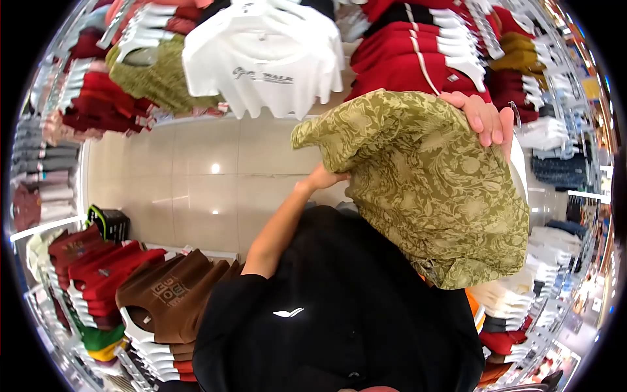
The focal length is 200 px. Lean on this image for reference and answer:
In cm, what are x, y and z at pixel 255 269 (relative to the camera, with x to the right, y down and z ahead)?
(-12.5, 13.7, 36.3)

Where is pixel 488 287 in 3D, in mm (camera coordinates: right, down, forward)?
(876, 457, 694)

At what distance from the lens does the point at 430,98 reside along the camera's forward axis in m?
0.143

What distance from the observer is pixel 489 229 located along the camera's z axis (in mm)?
207

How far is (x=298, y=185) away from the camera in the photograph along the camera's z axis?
532mm

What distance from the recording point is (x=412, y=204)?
10.49 inches

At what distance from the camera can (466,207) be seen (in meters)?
0.197

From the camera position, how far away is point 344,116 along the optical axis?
19.1cm

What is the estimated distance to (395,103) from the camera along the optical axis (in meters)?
0.145

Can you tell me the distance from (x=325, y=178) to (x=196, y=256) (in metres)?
0.861

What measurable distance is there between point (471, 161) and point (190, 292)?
93.5cm

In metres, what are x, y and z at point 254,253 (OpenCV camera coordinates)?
(-0.133, 0.110, 0.387)

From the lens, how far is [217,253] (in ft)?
4.531

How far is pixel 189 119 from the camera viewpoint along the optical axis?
4.213 feet
